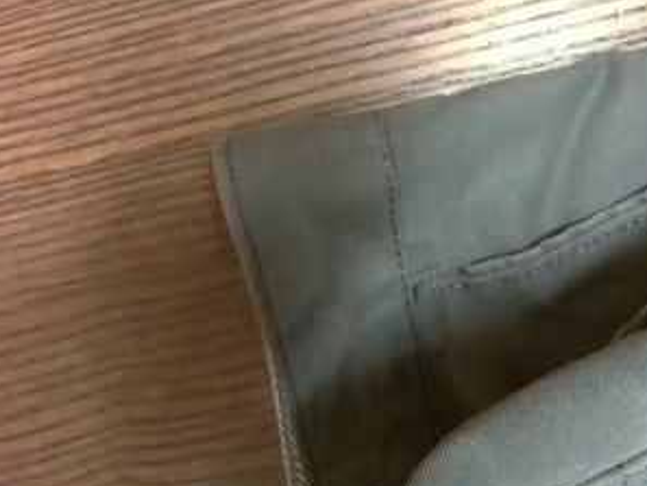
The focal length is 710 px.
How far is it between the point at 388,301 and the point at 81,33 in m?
0.101

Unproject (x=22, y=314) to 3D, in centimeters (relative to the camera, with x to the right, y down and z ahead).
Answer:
(-7.7, 1.9, 19.3)

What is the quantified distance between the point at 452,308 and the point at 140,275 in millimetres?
81

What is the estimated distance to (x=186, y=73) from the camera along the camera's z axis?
0.602 ft

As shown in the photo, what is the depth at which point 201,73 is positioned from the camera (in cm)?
18.3

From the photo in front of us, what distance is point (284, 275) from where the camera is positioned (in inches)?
7.26

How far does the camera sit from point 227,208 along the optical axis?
0.185 metres

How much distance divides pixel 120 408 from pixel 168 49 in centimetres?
9.4

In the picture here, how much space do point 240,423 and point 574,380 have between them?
0.288 feet

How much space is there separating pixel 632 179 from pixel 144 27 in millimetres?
128

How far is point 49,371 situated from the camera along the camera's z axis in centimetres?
19.4

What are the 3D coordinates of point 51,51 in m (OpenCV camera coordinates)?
(-0.066, -0.047, 0.186)

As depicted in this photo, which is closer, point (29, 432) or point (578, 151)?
point (578, 151)

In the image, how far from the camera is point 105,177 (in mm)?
188

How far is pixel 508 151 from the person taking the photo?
17.6 centimetres

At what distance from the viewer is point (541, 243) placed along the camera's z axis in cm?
17.7

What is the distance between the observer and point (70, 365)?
7.60 inches

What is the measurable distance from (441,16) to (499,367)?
3.57 inches

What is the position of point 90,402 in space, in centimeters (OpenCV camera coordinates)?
(-6.1, 4.2, 19.4)
